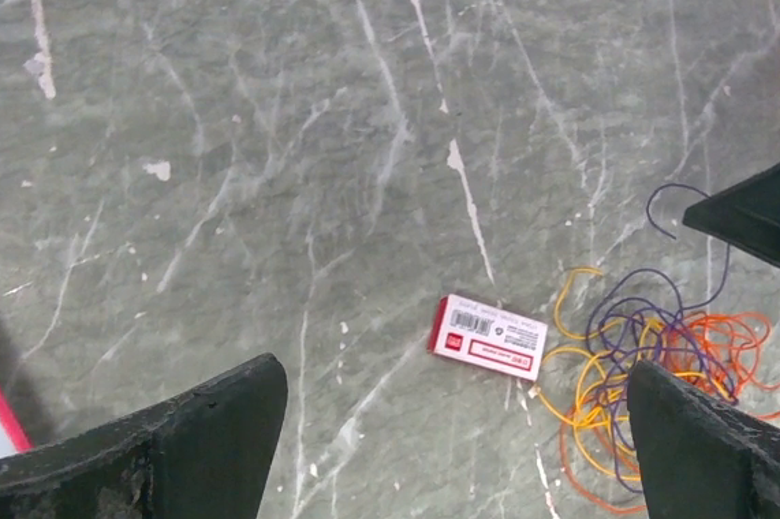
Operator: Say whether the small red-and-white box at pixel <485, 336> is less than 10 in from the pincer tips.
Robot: Yes
